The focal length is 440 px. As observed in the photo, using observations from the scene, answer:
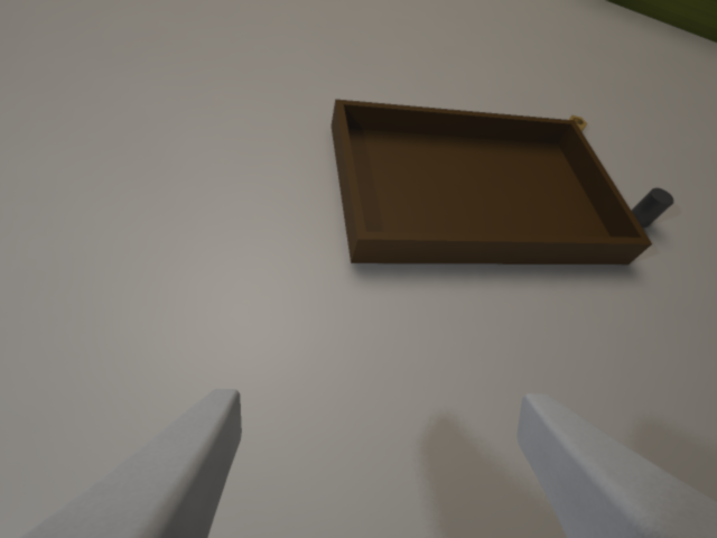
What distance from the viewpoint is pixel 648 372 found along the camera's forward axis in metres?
0.271

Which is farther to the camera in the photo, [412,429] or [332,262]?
[332,262]

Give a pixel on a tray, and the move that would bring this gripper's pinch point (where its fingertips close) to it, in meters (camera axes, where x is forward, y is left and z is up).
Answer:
(475, 189), offset (0.221, -0.082, 0.096)

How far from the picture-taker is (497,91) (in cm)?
42.9

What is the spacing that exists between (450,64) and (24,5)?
37.6 centimetres

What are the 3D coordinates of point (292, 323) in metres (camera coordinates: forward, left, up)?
(0.245, 0.036, -0.030)

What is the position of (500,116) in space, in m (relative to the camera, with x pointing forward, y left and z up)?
(0.360, -0.115, 0.124)

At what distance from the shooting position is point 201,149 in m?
0.309

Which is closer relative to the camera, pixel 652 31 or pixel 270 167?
pixel 270 167

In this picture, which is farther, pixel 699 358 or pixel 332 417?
pixel 699 358

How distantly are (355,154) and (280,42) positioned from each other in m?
0.159

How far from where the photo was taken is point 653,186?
0.385 meters

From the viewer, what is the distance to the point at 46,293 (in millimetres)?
229

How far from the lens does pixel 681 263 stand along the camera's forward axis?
334 mm

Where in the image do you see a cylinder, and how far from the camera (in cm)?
(652,206), 33.4 cm

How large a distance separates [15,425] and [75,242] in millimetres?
100

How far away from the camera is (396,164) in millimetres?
334

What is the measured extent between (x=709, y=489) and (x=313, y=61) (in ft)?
1.353

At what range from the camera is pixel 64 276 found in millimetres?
236
